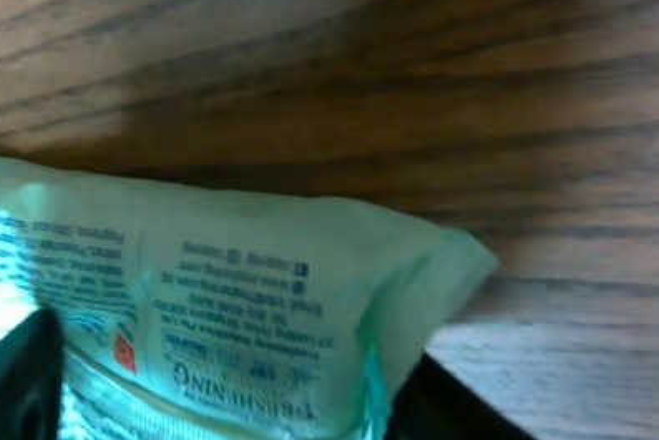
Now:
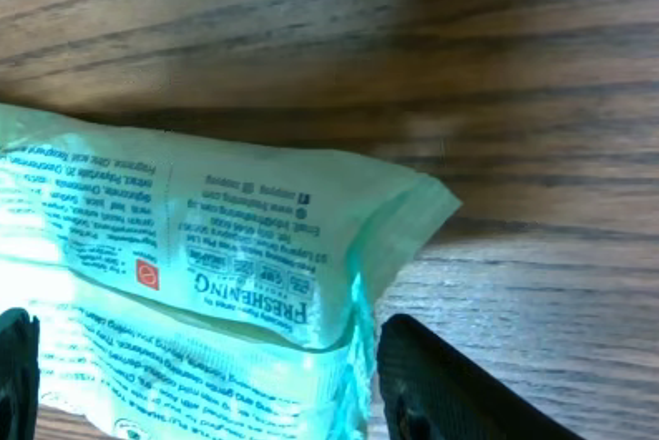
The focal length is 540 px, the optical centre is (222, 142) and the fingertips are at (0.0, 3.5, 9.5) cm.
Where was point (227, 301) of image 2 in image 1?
[211, 399]
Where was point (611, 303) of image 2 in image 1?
out of view
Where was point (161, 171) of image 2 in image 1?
[132, 239]
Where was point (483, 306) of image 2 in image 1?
[517, 369]
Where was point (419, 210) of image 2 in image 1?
[445, 274]
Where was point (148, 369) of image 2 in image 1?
out of view
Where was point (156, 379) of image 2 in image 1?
out of view
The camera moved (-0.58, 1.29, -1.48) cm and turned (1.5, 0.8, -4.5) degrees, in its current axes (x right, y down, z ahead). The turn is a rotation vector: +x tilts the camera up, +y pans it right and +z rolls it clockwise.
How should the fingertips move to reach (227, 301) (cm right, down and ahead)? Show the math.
Match in image 1: (211, 399)
Lens distortion: small
Corrected for the turn = (211, 399) rotated by (-1.5, -0.8, 4.5) degrees = (182, 415)
Disparity in y = 415 - 301 = 114 px
Pixels from centre = 415 - 142 = 273 px
Depth = (focal length * move down - pixels from centre * move ahead) / disparity = (540 * 1.29 - 273 * (-1.48)) / 114 = (696.6 - (-404.04)) / 114 = 1100.64 / 114 = 9.7 cm
Right of the camera = (x - centre x) * depth / focal length = (227 - 222) * 9.7 / 540 = 0.1 cm
Down from the camera = (y - centre y) * depth / focal length = (301 - 142) * 9.7 / 540 = 2.9 cm
From the fingertips = (right, down, depth) - fingertips = (0.1, 2.9, 9.7) - (0.0, 3.5, 9.5) = (0.1, -0.6, 0.2) cm
If I closed now, would that point be between the fingertips? yes
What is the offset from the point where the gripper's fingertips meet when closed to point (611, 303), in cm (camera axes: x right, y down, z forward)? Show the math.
Match in image 1: out of view, so can't triangulate
Depth by eye: about 9.8 cm
Right of the camera = (x - centre x) * depth / focal length = (611 - 222) * 9.8 / 540 = 7.1 cm
Down from the camera = (y - centre y) * depth / focal length = (303 - 142) * 9.8 / 540 = 2.9 cm
From the fingertips = (right, down, depth) - fingertips = (7.1, 2.9, 9.8) - (0.0, 3.5, 9.5) = (7.1, -0.6, 0.3) cm
If I closed now, would that point be between the fingertips? no
